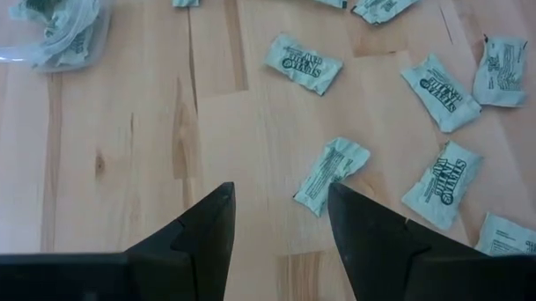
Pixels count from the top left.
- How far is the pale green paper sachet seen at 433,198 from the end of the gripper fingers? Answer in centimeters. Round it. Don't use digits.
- Fourteen centimetres
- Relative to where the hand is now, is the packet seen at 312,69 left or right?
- Right
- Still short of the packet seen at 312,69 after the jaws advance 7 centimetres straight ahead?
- Yes
